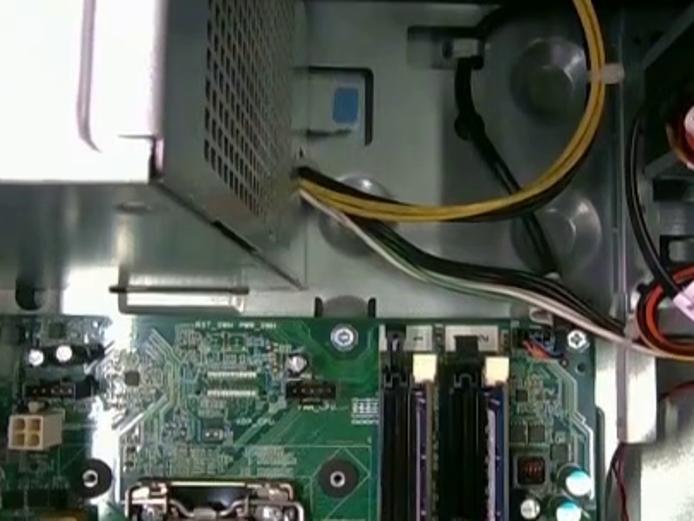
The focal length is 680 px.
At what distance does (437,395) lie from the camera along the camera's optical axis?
20.3cm

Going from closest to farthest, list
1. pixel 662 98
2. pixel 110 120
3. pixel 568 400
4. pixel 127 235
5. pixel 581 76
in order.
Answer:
pixel 110 120 < pixel 127 235 < pixel 662 98 < pixel 568 400 < pixel 581 76

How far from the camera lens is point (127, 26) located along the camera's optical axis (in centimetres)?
7.5

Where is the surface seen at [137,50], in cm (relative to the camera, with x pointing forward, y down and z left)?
(7.5, -2.2, 2.2)

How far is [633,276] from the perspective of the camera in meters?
0.22

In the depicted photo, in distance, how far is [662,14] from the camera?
225 millimetres

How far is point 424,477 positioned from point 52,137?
0.515ft

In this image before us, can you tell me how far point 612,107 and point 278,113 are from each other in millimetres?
123

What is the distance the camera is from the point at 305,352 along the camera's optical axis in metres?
0.21

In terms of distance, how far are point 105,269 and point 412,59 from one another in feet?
0.41

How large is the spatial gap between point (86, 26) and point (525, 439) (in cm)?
17.4

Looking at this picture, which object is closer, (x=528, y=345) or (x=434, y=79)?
(x=528, y=345)

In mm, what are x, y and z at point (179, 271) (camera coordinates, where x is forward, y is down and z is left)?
(172, 3, 41)

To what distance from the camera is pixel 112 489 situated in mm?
210

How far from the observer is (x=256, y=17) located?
0.14 metres

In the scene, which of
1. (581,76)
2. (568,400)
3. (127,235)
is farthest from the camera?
(581,76)

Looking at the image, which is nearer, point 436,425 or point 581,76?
point 436,425

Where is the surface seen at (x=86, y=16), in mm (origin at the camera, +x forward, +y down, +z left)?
(76, -26, 28)

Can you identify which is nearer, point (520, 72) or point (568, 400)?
point (568, 400)

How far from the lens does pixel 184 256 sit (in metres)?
0.14

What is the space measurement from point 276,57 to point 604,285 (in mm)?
129

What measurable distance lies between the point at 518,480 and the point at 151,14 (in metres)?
0.17

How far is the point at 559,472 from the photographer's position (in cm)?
20.3
